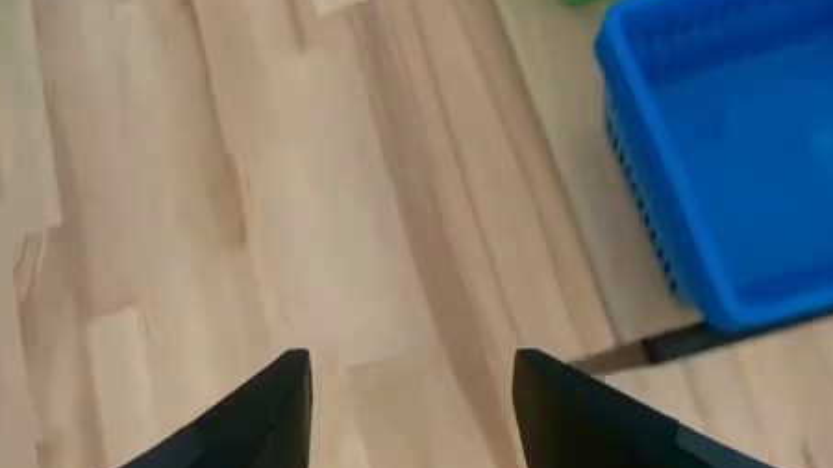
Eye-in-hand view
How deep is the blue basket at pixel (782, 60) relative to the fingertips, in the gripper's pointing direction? 16.1 cm
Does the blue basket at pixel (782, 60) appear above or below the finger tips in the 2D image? above
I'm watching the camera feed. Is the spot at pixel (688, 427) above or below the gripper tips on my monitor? below
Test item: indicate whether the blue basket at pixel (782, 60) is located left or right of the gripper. right
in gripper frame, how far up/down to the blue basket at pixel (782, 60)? up by 5.0 cm
